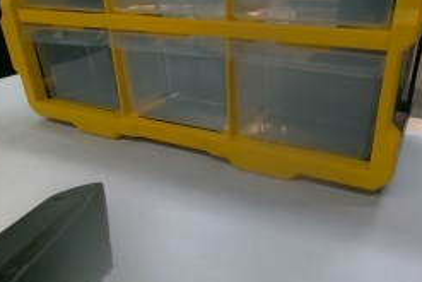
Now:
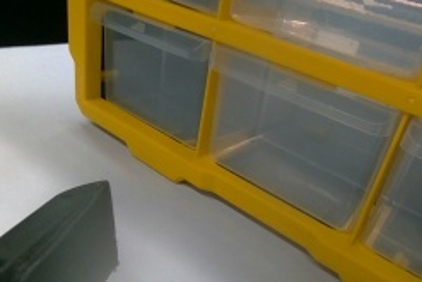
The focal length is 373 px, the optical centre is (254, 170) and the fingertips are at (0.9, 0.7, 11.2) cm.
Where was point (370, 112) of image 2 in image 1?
[210, 44]
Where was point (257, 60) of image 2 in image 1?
[139, 34]
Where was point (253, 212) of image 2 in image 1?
[170, 140]
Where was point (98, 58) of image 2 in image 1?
[37, 70]
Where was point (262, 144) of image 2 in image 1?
[176, 100]
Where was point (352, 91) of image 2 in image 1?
[197, 35]
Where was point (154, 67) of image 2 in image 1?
[84, 68]
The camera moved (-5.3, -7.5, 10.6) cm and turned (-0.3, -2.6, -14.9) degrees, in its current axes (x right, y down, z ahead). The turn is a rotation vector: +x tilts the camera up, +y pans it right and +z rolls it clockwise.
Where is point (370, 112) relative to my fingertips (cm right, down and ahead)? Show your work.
Same point in image 1: (210, 44)
Lens distortion: small
With the camera's turn undone = (210, 44) rotated by (0.3, 2.6, 14.9) degrees = (261, 37)
Disparity in x = 261 − 370 = -109 px
Pixels from centre = 261 − 254 = 7 px
Depth = (focal length × move right − pixels from centre × move ahead) ÷ disparity = (373 × (-5.3) − 7 × 10.6) ÷ (-109) = (-1976.9 − 74.2) ÷ (-109) = -2051.1 ÷ (-109) = 18.8 cm
Right of the camera = (x − centre x) × depth ÷ focal length = (370 − 254) × 18.8 ÷ 373 = 5.8 cm
Down from the camera = (y − centre y) × depth ÷ focal length = (112 − 170) × 18.8 ÷ 373 = -2.9 cm
Offset = (right, down, depth) − fingertips = (5.8, -2.9, 18.8) − (0.9, 0.7, 11.2) = (4.9, -3.6, 7.6) cm
If I closed now, would that point be between the fingertips? no
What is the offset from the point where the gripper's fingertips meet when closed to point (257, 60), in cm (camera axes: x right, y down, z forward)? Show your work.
Same point in image 1: (139, 34)
Lens distortion: small
With the camera's turn undone = (139, 34) rotated by (0.3, 2.6, 14.9) degrees = (195, 11)
Disparity in x = 195 − 257 = -62 px
Pixels from centre = 195 − 254 = -59 px
Depth = (focal length × move right − pixels from centre × move ahead) ÷ disparity = (373 × (-5.3) − (-59) × 10.6) ÷ (-62) = (-1976.9 − (-625.4)) ÷ (-62) = -1351.5 ÷ (-62) = 21.8 cm
Right of the camera = (x − centre x) × depth ÷ focal length = (257 − 254) × 21.8 ÷ 373 = 0.2 cm
Down from the camera = (y − centre y) × depth ÷ focal length = (60 − 170) × 21.8 ÷ 373 = -6.4 cm
Offset = (right, down, depth) − fingertips = (0.2, -6.4, 21.8) − (0.9, 0.7, 11.2) = (-0.7, -7.1, 10.6) cm
If I closed now, would that point be between the fingertips? no
